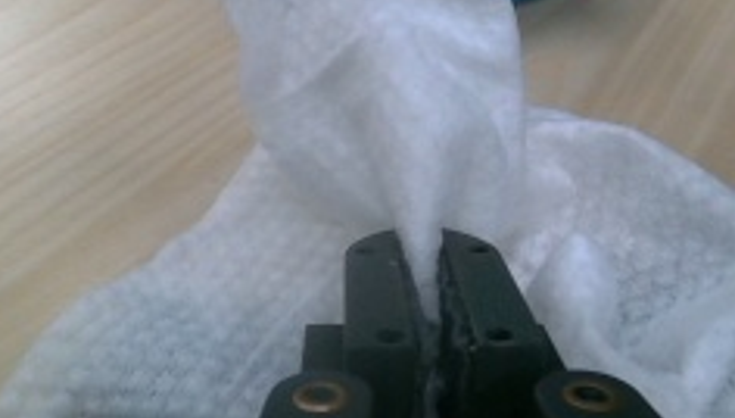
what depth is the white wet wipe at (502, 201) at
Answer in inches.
The white wet wipe at (502, 201) sits about 4.5 in away.
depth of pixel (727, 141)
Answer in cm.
Estimated at 20.2 cm.
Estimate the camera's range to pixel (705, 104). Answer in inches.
It's about 8.3 in away.
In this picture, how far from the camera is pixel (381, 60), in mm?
That's 112 mm.
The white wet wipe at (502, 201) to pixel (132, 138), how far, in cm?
I'd say 10.3 cm.
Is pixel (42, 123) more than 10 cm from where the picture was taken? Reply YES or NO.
YES
